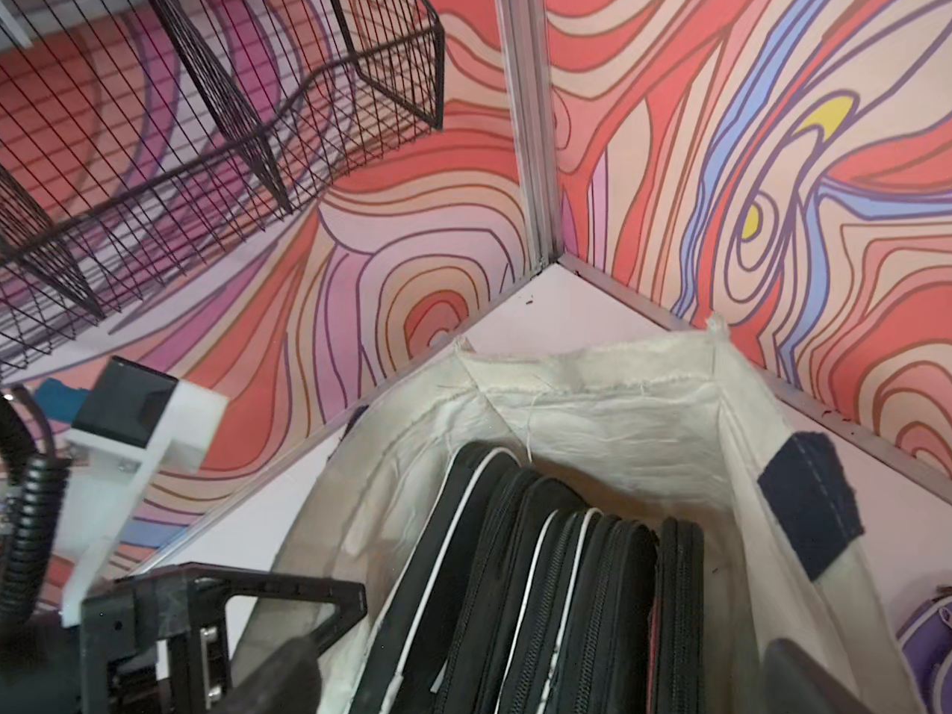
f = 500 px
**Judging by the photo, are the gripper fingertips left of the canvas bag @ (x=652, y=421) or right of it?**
left

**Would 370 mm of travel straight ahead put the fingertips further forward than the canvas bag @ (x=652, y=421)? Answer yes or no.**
Yes

